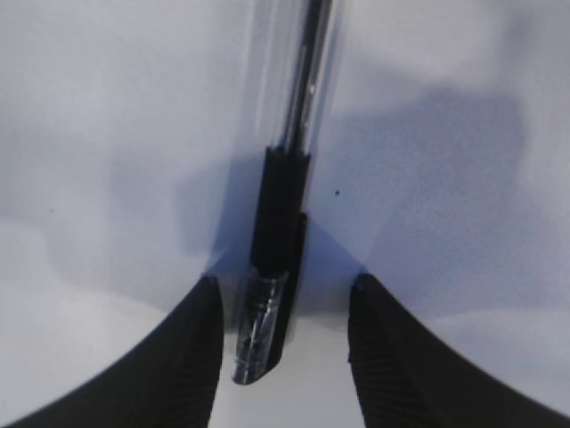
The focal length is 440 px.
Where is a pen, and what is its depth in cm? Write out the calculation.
Pixel: (288, 160)
Edges: (260, 188), (303, 194)
Span in pixels = √((303 − 260)² + (194 − 188)²) = 43 px
True span ≈ 1.0 cm
Depth = focal length × true span ÷ span in pixels = 440 × 1.0 ÷ 43 = 10.2 cm
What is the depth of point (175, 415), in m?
0.074
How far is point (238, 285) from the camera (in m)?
0.119
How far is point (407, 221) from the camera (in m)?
0.111
